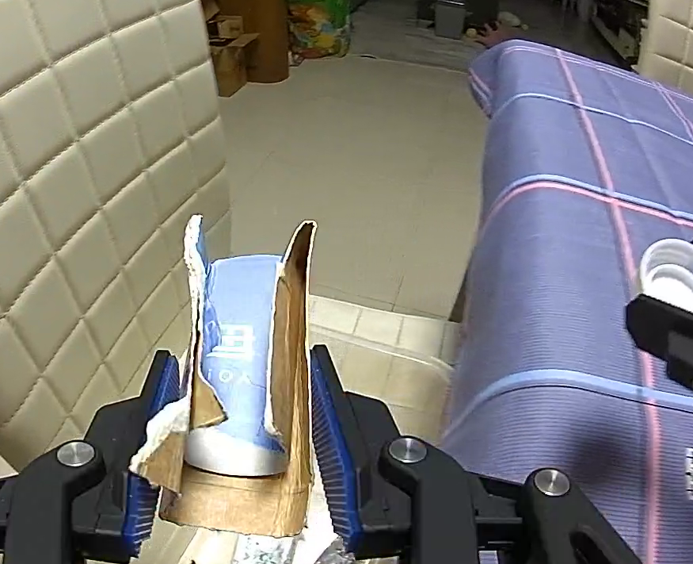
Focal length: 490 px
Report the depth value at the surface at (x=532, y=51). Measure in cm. 55.3 cm
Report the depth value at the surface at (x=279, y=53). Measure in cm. 218.3 cm
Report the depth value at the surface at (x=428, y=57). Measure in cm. 266.0 cm
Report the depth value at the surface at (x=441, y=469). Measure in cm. 7.9 cm
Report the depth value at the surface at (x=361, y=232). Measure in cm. 148.7 cm
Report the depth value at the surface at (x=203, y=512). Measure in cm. 8.9 cm
